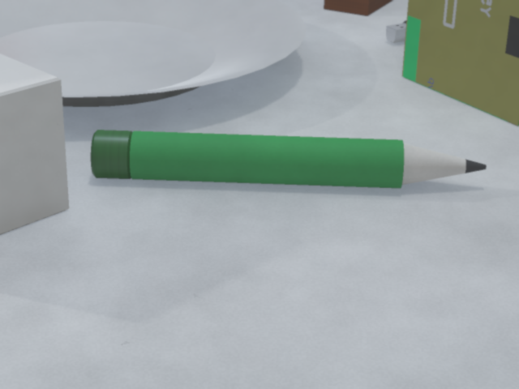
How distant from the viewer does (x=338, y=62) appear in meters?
0.52

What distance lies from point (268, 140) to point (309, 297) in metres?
0.08

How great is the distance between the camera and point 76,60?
0.50 meters

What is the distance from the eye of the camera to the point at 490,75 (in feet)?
1.47

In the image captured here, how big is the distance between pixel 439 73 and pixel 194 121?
0.382 ft

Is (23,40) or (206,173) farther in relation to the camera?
(23,40)

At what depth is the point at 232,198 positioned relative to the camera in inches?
14.79

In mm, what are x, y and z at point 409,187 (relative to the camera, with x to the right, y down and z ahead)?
(55, -3, 387)

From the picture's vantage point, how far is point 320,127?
0.44 m

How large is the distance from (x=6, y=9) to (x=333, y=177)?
25.0cm

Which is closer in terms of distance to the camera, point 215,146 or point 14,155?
point 14,155

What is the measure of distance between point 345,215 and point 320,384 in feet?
0.33

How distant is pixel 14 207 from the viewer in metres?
0.35

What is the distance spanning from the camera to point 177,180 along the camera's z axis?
0.38m

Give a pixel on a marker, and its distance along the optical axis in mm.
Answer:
(268, 160), 376 mm

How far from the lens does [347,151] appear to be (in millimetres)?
376

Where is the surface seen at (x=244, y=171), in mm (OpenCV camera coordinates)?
(-5, -8, 377)

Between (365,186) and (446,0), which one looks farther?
(446,0)
